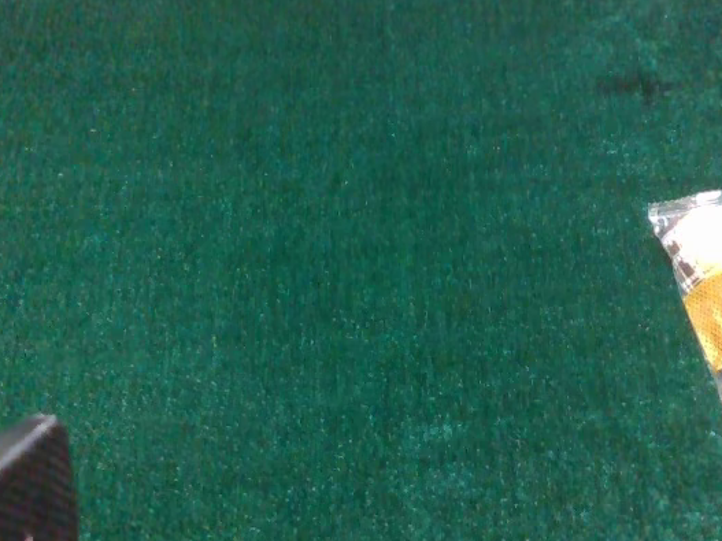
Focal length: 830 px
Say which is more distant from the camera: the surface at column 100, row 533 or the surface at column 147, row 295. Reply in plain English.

It would be the surface at column 147, row 295.

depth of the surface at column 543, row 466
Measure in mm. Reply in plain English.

383 mm, roughly.

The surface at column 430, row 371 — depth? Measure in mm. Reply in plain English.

407 mm, roughly.

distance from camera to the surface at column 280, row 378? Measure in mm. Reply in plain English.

It's roughly 405 mm from the lens.

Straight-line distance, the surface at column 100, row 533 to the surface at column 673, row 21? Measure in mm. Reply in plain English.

Roughly 452 mm.

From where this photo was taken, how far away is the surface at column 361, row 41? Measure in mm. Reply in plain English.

Depth: 530 mm.

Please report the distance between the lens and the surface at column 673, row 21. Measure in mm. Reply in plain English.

It's 537 mm away.

